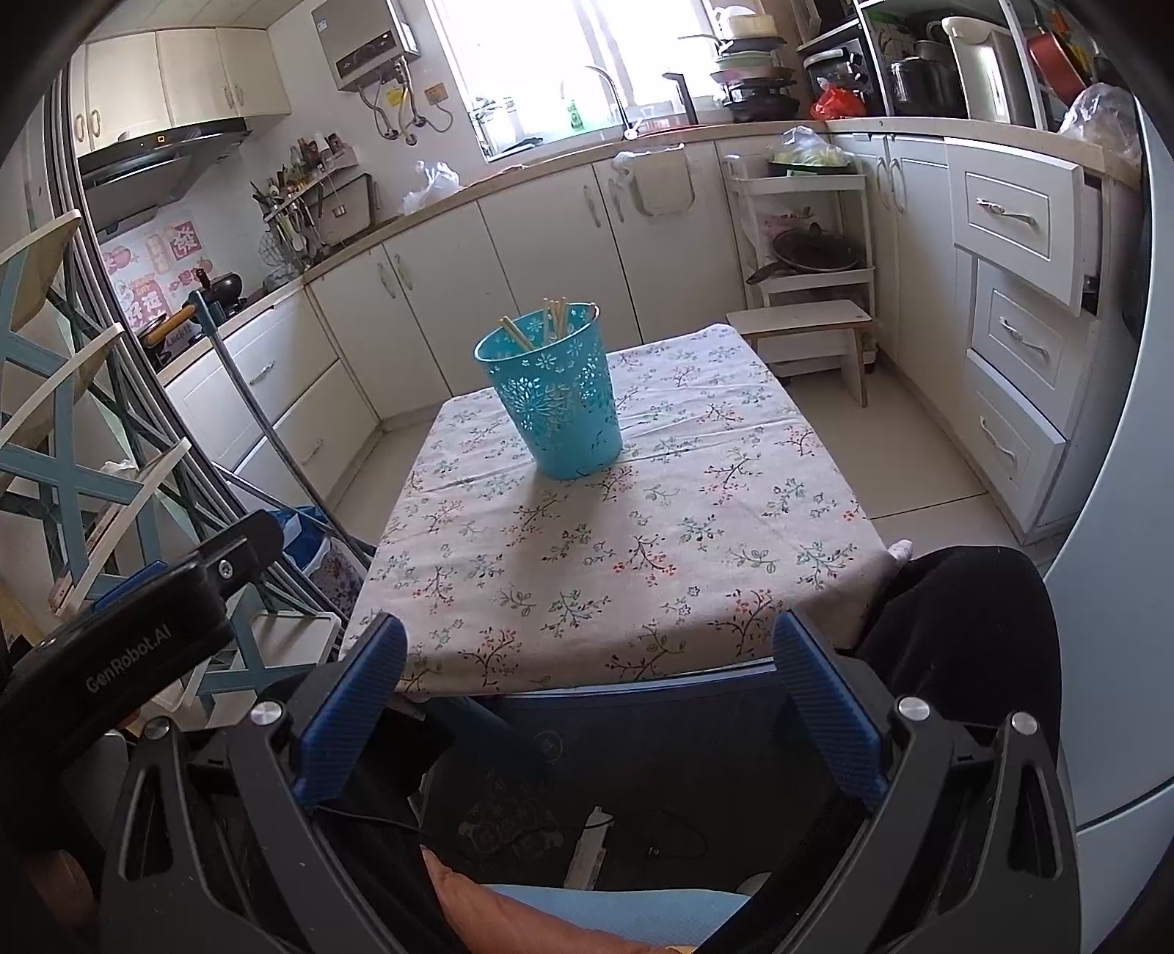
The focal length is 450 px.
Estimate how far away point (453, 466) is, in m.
0.586
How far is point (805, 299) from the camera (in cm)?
110.4
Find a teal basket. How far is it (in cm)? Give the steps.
Location: (556, 395)
Edges: (509, 413), (610, 379)
Size in the image = sqrt((610 - 509)^2 + (413 - 379)^2) = 107 px
Real size: about 10.8 cm
Distance = focal length * real size / size in the image = 450 * 10.8 / 107 = 45.4 cm
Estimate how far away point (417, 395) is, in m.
1.669
